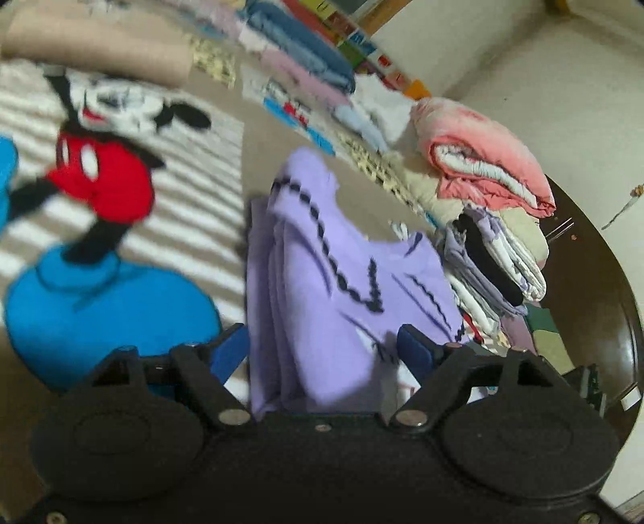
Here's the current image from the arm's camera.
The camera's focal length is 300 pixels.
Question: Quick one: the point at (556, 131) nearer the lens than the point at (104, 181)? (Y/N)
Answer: N

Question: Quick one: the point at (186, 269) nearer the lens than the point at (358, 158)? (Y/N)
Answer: Y

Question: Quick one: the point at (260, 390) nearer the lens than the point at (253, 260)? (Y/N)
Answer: Y

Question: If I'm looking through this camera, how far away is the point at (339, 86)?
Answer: 108.3 cm

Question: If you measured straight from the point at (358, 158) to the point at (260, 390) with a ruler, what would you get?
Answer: 70.3 cm

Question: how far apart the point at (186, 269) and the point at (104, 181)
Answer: 8.0 cm

